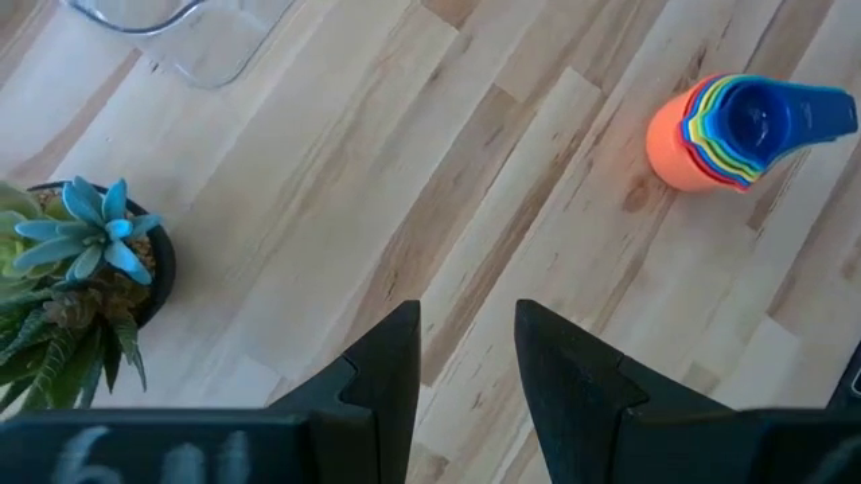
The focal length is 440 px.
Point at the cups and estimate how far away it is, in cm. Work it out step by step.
Location: (728, 128)
Edge pixels: (750, 75), (753, 184)
Apparent size = sqrt((753 - 750)^2 + (184 - 75)^2) = 109 px
True size ≈ 7.6 cm
Distance = focal length * true size / apparent size = 440 * 7.6 / 109 = 30.7 cm
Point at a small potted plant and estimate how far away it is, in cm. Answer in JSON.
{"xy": [74, 269], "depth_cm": 21.2}
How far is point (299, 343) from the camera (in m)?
0.323
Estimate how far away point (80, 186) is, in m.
0.221
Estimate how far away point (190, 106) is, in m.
0.317
